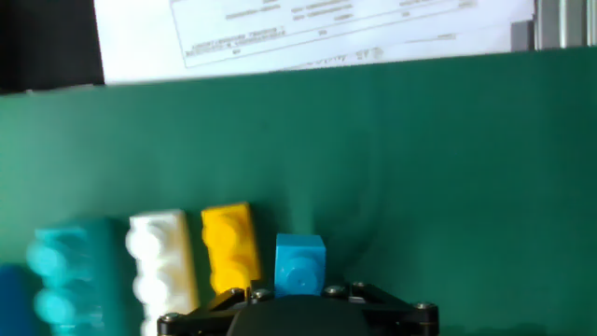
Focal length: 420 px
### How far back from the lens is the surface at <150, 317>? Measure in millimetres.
approximately 306 mm

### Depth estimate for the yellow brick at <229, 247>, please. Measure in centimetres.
approximately 29.5 cm

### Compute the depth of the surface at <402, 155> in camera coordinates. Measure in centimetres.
approximately 32.3 cm

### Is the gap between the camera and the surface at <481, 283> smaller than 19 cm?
no

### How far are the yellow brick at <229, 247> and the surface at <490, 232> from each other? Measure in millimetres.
approximately 201 mm

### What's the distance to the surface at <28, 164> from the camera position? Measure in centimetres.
approximately 32.3 cm

